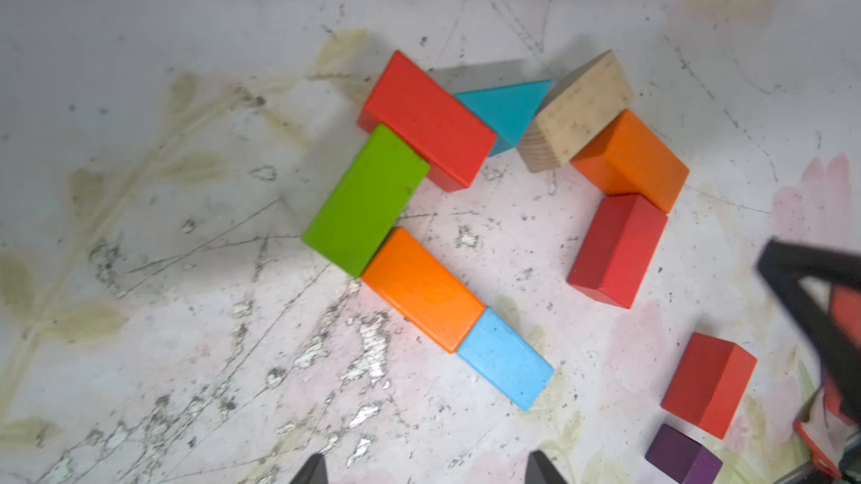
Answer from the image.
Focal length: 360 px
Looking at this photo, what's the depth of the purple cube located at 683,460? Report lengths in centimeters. The depth is 25.1 cm.
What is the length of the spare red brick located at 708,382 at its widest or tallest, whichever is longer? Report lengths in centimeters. It comes to about 6.0 cm.
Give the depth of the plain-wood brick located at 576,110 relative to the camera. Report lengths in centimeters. Somewhere near 18.8 cm.
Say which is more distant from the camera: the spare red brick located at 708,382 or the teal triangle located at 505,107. The spare red brick is the more distant one.
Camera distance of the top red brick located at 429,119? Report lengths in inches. I'd say 6.5 in.
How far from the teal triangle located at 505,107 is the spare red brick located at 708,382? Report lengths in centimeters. That's roughly 22.8 cm.
